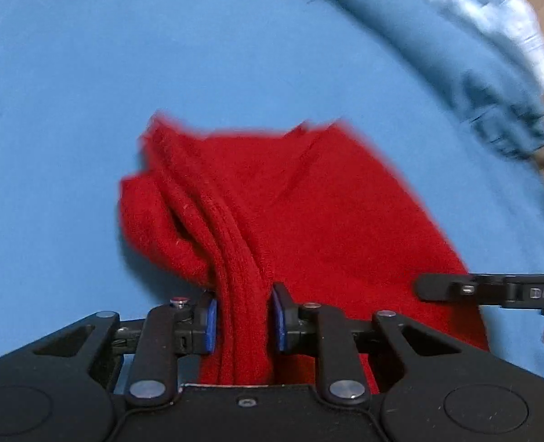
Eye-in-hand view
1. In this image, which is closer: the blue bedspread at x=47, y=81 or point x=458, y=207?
The blue bedspread at x=47, y=81
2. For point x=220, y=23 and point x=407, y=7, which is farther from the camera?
Point x=407, y=7
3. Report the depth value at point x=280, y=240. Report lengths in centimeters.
18.4 centimetres
